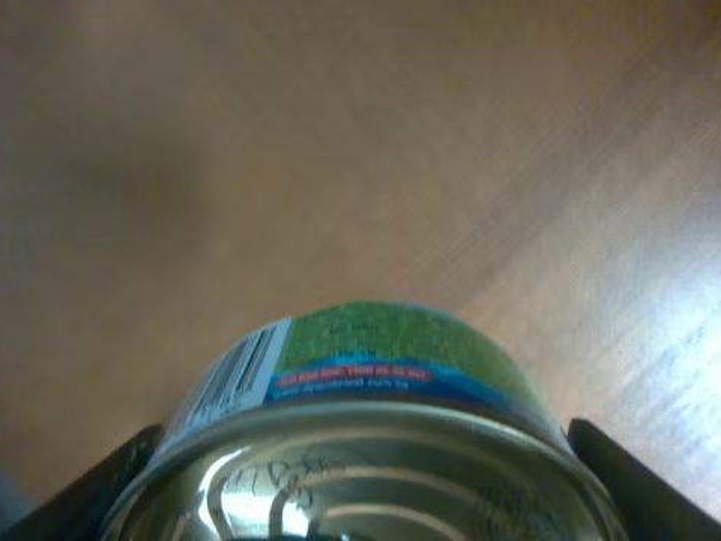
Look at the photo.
Between the surface at column 310, row 308 and the surface at column 153, row 139, the distance is 14.8 cm.
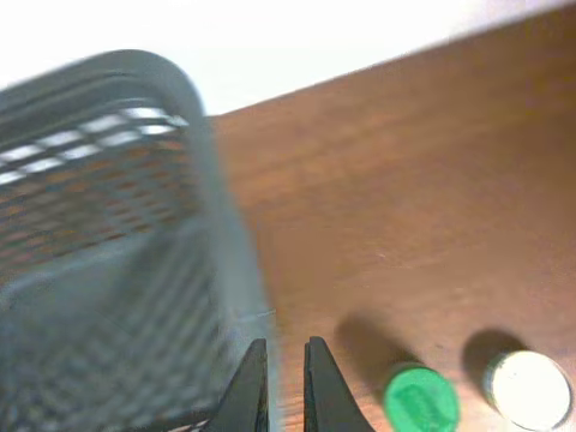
Between the surface at column 485, row 217 and the surface at column 138, row 245, the distance is 43.4 cm.
